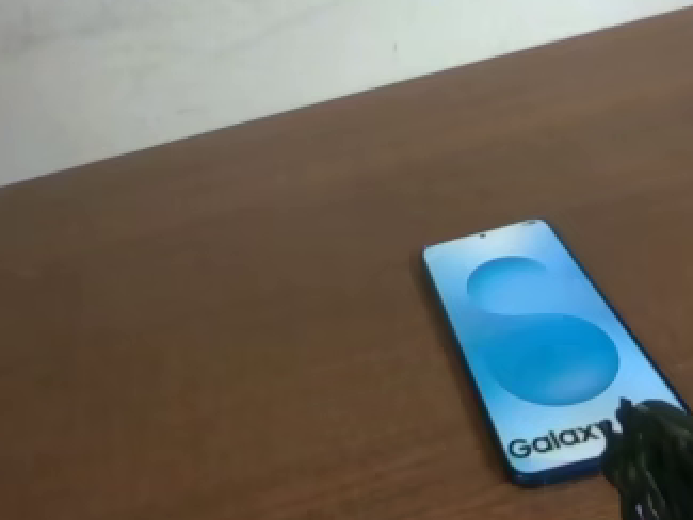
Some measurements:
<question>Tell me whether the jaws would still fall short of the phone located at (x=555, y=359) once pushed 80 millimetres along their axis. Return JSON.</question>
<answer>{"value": true}</answer>
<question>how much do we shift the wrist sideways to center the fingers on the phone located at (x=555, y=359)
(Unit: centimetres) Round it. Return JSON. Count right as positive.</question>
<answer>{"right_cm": 11}</answer>
